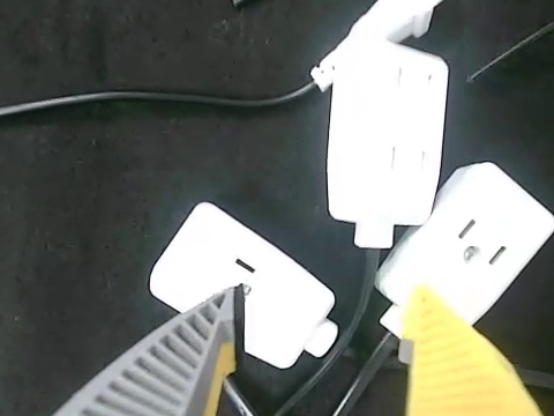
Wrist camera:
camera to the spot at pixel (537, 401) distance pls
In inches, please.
Its depth is about 6.7 inches.
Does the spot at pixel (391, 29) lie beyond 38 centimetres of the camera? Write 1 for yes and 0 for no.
0
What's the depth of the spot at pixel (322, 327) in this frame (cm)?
About 15.5 centimetres from the camera.
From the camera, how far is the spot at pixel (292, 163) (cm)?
Somewhere near 16.6 centimetres.
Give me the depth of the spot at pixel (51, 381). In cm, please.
The spot at pixel (51, 381) sits about 16.1 centimetres away.
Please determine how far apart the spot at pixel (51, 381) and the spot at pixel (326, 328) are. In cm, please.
The distance is about 8.6 centimetres.
